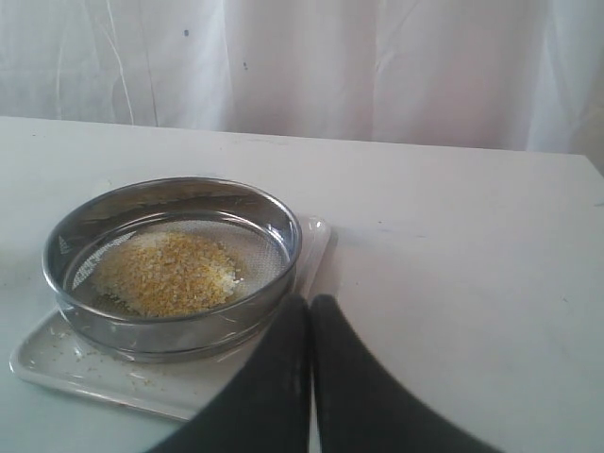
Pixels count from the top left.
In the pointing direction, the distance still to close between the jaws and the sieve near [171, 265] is 24 centimetres.
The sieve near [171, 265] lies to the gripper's left.
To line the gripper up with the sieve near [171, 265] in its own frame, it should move 11 centimetres to the left and 11 centimetres down.
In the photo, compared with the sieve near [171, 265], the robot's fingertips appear lower.
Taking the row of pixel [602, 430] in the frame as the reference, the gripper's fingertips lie above it.
